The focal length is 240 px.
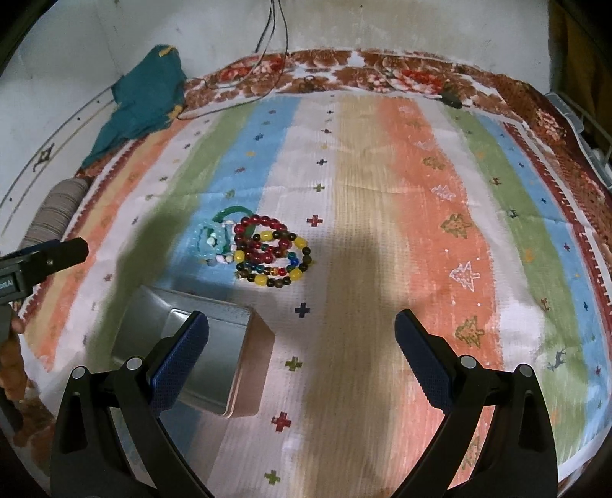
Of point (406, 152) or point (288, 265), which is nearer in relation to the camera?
point (288, 265)

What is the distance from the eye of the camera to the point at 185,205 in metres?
0.35

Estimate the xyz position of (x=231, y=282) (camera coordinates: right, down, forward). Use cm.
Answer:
(-8.6, 3.8, 26.5)

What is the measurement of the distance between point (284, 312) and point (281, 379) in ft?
0.23

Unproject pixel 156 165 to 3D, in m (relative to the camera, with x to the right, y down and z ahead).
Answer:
(-0.352, -0.201, 0.450)

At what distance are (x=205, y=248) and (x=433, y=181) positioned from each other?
34.4 cm

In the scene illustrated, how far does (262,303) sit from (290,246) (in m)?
0.07

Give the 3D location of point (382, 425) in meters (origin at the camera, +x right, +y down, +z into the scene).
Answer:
(0.068, 0.154, 0.157)

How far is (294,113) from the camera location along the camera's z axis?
480mm

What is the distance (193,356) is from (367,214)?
253mm

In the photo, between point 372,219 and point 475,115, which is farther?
point 475,115

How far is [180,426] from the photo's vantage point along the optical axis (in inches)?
6.42

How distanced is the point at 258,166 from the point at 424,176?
0.887 feet

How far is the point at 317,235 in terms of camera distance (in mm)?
280

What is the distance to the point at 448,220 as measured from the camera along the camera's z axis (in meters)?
0.27

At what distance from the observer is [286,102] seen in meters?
0.53

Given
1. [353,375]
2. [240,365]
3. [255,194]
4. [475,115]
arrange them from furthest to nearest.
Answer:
1. [475,115]
2. [255,194]
3. [353,375]
4. [240,365]

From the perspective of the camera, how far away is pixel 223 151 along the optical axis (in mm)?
429

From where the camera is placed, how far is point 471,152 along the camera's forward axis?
35.3 cm

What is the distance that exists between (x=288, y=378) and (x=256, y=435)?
0.216 feet

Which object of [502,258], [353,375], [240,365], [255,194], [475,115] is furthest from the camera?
[475,115]

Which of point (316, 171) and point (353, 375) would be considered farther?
point (316, 171)

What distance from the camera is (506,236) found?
24.6 centimetres
